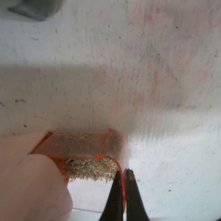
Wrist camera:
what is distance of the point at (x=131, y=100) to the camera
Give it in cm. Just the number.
10.5

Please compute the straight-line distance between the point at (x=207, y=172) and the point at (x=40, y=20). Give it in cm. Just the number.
20.7

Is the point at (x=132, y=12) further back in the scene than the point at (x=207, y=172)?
no

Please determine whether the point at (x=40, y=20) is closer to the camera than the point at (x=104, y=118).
yes

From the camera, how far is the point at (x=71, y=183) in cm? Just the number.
14.2

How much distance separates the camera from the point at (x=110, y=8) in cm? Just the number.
8.1

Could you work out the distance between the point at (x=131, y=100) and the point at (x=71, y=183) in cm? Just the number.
10.9

